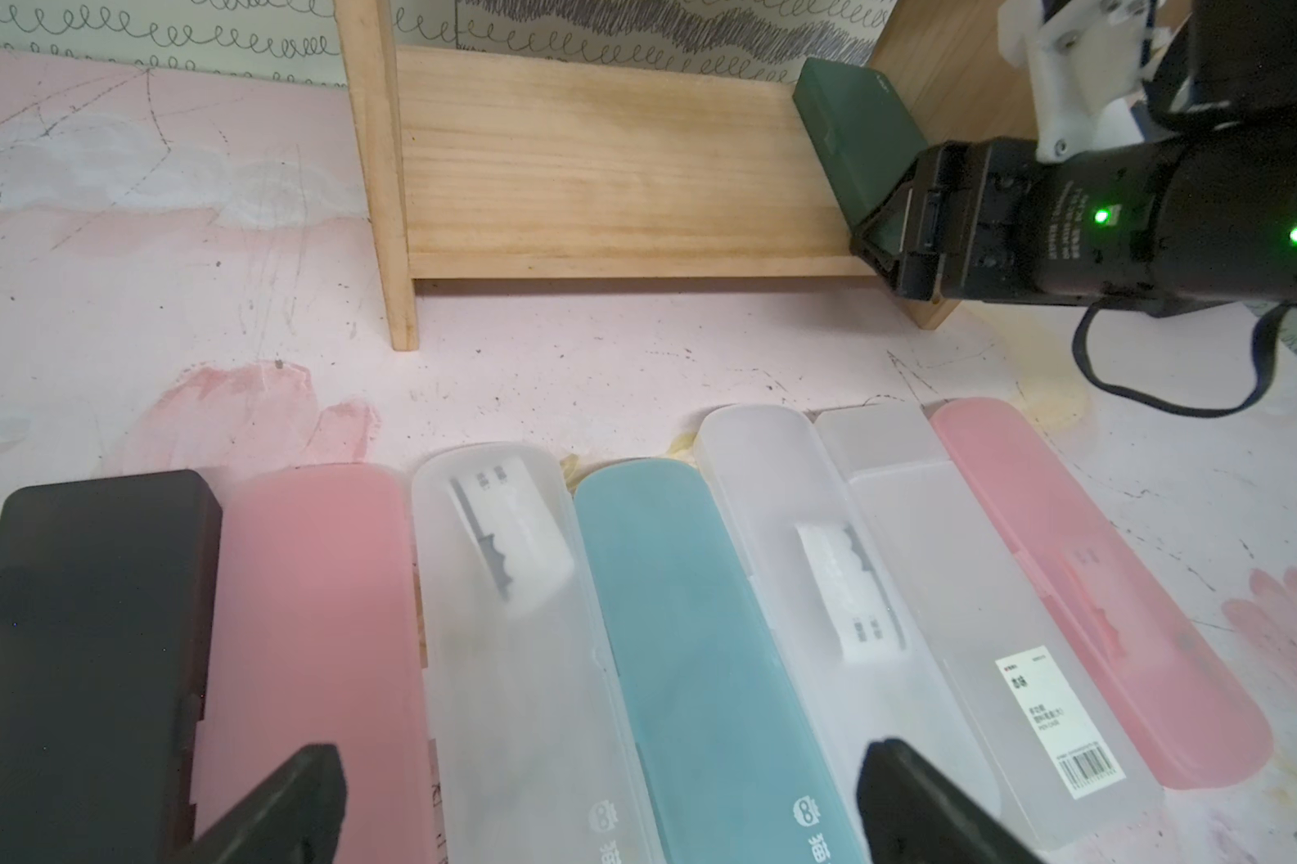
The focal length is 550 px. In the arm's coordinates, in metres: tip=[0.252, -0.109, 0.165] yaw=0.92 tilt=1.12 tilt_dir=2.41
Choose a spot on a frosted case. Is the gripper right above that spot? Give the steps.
Frosted case: at (549, 824)
Where the gripper would land: (543, 838)
Offset right in the picture ~ 0.002 m
Offset up in the picture ~ 0.004 m
Picture right, in the arm's axes = (cos(yaw), sin(yaw)) = (cos(0.92), sin(0.92)) = (0.606, 0.796)
Picture up, in the arm's axes = (-sin(yaw), cos(yaw)) = (-0.796, 0.606)
Move = offset right * picture right + offset up * picture up = 0.002 * (0.606, 0.796) + 0.004 * (-0.796, 0.606) = (-0.002, 0.004) m
New position = tip + move = (0.252, -0.109) + (-0.002, 0.004) = (0.250, -0.105) m
Length of the move = sqrt((-0.002)**2 + 0.004**2) = 0.004 m
Lined up (within 0.02 m)? 0.004 < 0.02, so yes
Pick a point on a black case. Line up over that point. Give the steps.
Black case: at (52, 813)
Where the gripper would land: (543, 838)
Offset right in the picture ~ -0.157 m
Offset up in the picture ~ 0.005 m
Picture right, in the arm's axes = (cos(yaw), sin(yaw)) = (cos(0.92), sin(0.92)) = (0.606, 0.796)
Picture up, in the arm's axes = (-sin(yaw), cos(yaw)) = (-0.796, 0.606)
Move = offset right * picture right + offset up * picture up = -0.157 * (0.606, 0.796) + 0.005 * (-0.796, 0.606) = (-0.099, -0.122) m
New position = tip + move = (0.252, -0.109) + (-0.099, -0.122) = (0.153, -0.231) m
Length of the move = sqrt((-0.099)**2 + (-0.122)**2) = 0.157 m
Lined up already (within 0.02 m)? 0.157 >= 0.02, so no
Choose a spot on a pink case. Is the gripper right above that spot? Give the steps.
Pink case: at (1187, 711)
Where the gripper would land: (543, 838)
Offset right in the picture ~ 0.325 m
Offset up in the picture ~ 0.054 m
Picture right, in the arm's axes = (cos(yaw), sin(yaw)) = (cos(0.92), sin(0.92)) = (0.606, 0.796)
Picture up, in the arm's axes = (-sin(yaw), cos(yaw)) = (-0.796, 0.606)
Move = offset right * picture right + offset up * picture up = 0.325 * (0.606, 0.796) + 0.054 * (-0.796, 0.606) = (0.154, 0.291) m
New position = tip + move = (0.252, -0.109) + (0.154, 0.291) = (0.406, 0.182) m
Length of the move = sqrt(0.154**2 + 0.291**2) = 0.329 m
Lined up (within 0.02 m)? 0.329 >= 0.02, so no
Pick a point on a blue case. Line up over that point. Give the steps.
Blue case: at (767, 861)
Where the gripper would land: (543, 838)
Offset right in the picture ~ 0.085 m
Offset up in the picture ~ -0.006 m
Picture right, in the arm's axes = (cos(yaw), sin(yaw)) = (cos(0.92), sin(0.92)) = (0.606, 0.796)
Picture up, in the arm's axes = (-sin(yaw), cos(yaw)) = (-0.796, 0.606)
Move = offset right * picture right + offset up * picture up = 0.085 * (0.606, 0.796) + (-0.006) * (-0.796, 0.606) = (0.056, 0.064) m
New position = tip + move = (0.252, -0.109) + (0.056, 0.064) = (0.308, -0.045) m
Length of the move = sqrt(0.056**2 + 0.064**2) = 0.085 m
Lined up already (within 0.02 m)? 0.085 >= 0.02, so no
